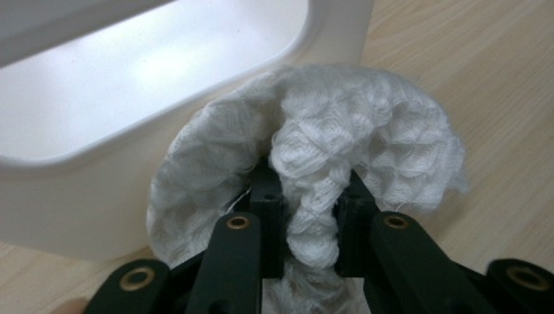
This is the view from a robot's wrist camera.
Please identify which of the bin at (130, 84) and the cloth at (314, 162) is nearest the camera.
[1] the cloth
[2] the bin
1
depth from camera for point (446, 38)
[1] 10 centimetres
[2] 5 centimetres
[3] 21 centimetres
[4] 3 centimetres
3
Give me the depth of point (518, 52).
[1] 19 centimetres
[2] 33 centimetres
1
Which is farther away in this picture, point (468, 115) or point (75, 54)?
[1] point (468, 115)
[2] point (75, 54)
2
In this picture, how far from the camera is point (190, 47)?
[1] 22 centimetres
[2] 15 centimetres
1
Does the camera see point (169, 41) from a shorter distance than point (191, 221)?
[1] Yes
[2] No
2
